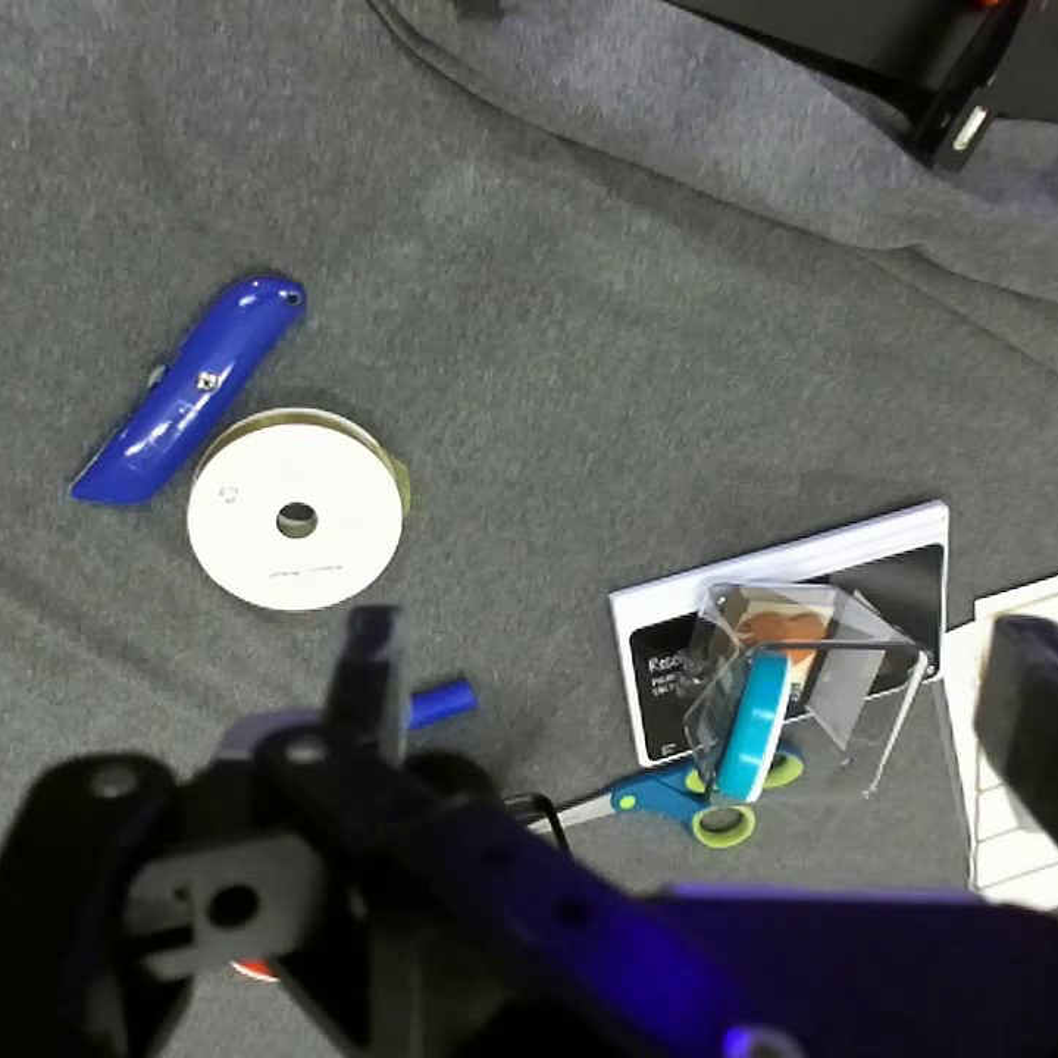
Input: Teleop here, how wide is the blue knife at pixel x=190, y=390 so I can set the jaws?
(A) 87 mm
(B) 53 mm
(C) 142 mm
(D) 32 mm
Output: D
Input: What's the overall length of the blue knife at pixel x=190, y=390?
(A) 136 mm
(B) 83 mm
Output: A
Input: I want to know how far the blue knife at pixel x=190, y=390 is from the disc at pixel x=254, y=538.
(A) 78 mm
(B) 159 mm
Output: A
